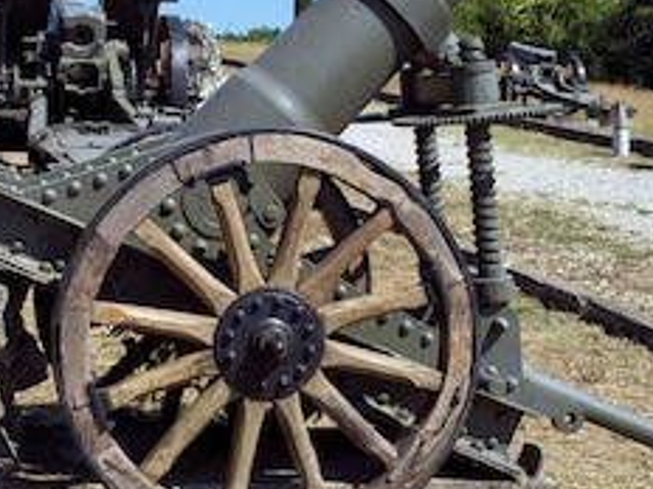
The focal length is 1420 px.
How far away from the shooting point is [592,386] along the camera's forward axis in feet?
22.7

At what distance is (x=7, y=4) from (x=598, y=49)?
3180 centimetres

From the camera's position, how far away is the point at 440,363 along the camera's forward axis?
3998mm

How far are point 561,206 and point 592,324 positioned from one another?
5406 millimetres

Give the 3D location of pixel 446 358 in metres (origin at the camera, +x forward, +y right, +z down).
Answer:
(3.98, 0.32, 0.31)

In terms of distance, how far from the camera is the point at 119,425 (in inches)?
188

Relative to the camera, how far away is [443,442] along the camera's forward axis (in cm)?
397

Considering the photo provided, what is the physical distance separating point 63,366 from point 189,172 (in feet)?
2.03

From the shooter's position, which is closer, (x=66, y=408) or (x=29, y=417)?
(x=66, y=408)

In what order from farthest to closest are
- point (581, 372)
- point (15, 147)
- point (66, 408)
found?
point (15, 147) → point (581, 372) → point (66, 408)

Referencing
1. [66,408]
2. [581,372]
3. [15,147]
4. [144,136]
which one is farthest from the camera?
[15,147]

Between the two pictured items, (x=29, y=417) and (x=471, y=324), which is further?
(x=29, y=417)

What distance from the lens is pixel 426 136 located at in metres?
4.66

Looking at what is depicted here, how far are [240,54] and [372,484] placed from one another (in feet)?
115

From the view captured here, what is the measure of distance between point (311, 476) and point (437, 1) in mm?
1457

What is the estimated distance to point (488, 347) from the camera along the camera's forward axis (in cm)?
427

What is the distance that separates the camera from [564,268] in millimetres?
10312

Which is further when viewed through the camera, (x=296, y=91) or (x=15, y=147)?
(x=15, y=147)

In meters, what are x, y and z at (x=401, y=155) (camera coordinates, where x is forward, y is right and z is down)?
(19.36, 1.00, -1.20)

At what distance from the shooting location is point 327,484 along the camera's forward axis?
399cm

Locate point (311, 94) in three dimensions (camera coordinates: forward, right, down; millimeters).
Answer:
(4234, -47, -449)

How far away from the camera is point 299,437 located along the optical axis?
3.86m

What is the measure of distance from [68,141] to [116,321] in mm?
5642
